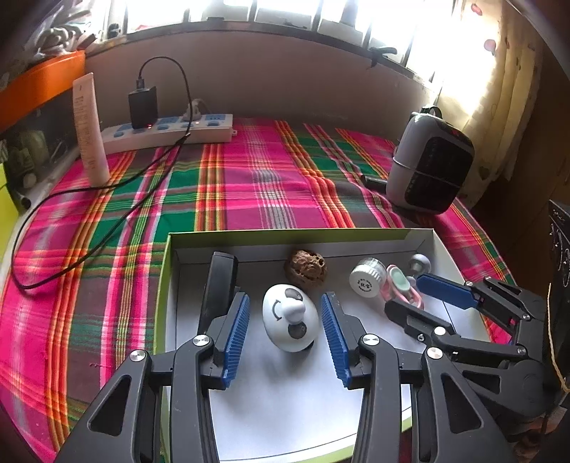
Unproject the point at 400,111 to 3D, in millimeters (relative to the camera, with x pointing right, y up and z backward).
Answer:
(331, 372, -483)

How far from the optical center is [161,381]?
0.061m

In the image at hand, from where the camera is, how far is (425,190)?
23.1 centimetres

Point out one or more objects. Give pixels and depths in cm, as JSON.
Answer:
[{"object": "walnut", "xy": [305, 267], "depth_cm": 14.5}, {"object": "shallow box", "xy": [296, 233], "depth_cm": 15.6}, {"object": "small jar", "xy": [367, 280], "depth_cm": 15.2}, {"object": "white egg-shaped toy", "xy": [290, 318], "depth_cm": 12.4}]

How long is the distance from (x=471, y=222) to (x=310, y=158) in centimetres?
32.9

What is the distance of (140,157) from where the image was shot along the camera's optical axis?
0.251 metres

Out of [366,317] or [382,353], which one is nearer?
[382,353]

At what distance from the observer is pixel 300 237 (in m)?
0.160

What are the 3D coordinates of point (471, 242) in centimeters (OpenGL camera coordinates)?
(30.4, 0.0, -26.2)

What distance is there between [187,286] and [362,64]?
57.4 centimetres

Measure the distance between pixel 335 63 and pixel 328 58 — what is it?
1.9 cm

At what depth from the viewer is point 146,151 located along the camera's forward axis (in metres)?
0.262

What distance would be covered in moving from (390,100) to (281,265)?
1.874 ft

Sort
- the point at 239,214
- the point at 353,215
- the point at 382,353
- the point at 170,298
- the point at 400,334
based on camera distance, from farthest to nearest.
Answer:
the point at 353,215 > the point at 239,214 > the point at 400,334 > the point at 170,298 > the point at 382,353

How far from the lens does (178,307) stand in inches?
5.27

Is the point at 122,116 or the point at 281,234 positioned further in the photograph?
the point at 122,116

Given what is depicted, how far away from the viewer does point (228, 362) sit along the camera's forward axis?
72 mm

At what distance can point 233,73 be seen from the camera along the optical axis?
34.6 cm
